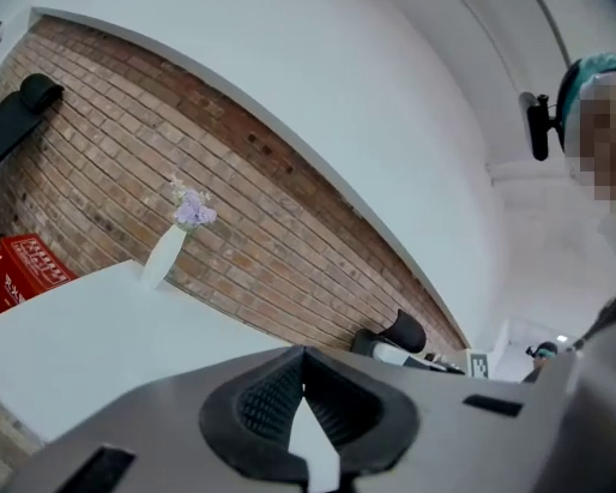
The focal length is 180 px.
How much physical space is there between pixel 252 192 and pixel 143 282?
1.581ft

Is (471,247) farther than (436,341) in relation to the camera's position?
No

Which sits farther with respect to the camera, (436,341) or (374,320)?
(436,341)

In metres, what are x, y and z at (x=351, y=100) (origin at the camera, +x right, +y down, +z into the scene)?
(0.178, -0.595, 0.619)

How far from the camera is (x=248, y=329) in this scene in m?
0.67

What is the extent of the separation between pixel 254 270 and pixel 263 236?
136 mm

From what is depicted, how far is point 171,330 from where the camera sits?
37.5cm

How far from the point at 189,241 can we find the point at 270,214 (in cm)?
31.7

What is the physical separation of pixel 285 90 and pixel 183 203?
50.5 centimetres

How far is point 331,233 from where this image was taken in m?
0.80

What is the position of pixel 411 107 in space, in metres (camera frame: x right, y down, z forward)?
(0.547, -0.741, 0.758)

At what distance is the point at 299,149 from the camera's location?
63.4 centimetres

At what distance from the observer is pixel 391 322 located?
1040 mm

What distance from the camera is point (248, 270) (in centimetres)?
67.6

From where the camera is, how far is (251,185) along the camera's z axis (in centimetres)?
65.2

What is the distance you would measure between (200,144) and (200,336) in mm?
655

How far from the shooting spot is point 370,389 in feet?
0.19

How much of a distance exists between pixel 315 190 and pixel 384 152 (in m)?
0.34

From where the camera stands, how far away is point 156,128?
1.600 feet

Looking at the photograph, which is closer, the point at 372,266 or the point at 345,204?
the point at 345,204

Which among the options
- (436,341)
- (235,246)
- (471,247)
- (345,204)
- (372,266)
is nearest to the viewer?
(235,246)

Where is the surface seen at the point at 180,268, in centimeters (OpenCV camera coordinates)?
(-46.6, 7.5, 57.5)

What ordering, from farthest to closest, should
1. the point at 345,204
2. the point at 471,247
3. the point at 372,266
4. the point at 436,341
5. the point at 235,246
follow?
the point at 436,341 → the point at 471,247 → the point at 372,266 → the point at 345,204 → the point at 235,246
